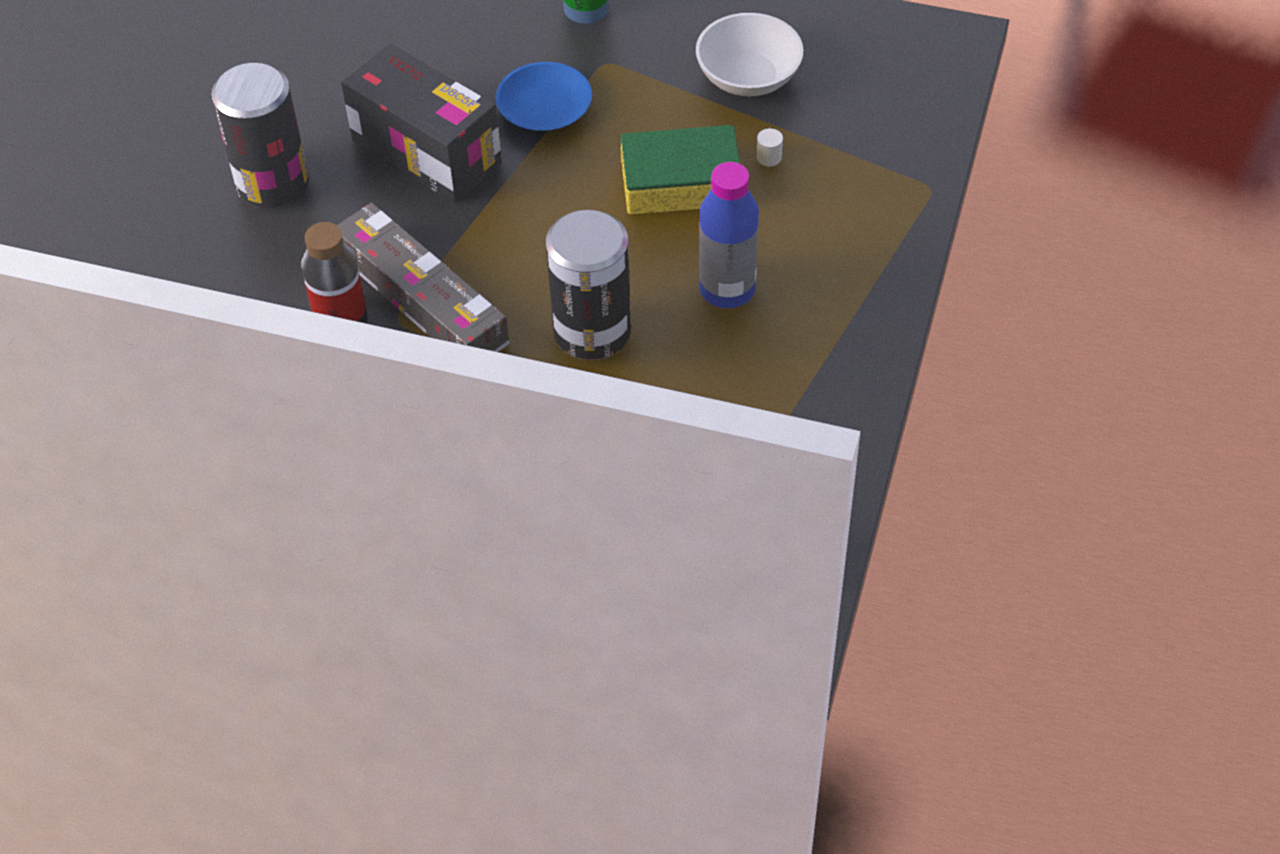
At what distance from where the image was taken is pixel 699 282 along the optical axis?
1753 mm

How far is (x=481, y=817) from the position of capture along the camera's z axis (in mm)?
1589

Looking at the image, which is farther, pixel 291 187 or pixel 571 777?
pixel 291 187

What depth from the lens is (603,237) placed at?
1.632 m

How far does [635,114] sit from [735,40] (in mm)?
126

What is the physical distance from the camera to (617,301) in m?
1.661

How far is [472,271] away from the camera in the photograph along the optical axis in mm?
1774

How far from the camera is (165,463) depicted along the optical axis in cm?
128.6

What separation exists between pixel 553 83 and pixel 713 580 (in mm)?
813

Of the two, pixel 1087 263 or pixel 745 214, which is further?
pixel 1087 263

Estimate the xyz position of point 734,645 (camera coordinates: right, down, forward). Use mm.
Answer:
(59, 136, 1266)

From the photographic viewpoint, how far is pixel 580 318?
1665 millimetres

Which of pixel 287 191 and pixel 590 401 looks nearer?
pixel 590 401

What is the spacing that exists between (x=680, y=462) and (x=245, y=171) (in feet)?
2.597

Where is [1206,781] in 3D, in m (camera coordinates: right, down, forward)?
(0.656, 0.410, 2.360)

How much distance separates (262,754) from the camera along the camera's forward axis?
1.612 meters

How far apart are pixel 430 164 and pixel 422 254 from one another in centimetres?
10.7
